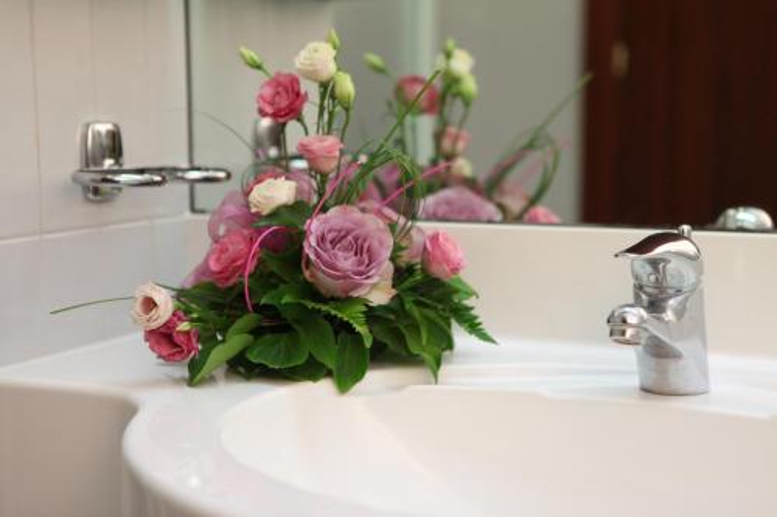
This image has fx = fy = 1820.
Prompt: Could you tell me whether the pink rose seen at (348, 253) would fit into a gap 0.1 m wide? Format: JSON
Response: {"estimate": true}

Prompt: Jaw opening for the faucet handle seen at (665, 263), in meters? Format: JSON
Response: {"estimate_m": 0.05}

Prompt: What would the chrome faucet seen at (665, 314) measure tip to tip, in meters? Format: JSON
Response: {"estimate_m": 0.14}

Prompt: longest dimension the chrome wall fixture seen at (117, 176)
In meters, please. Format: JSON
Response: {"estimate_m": 0.14}

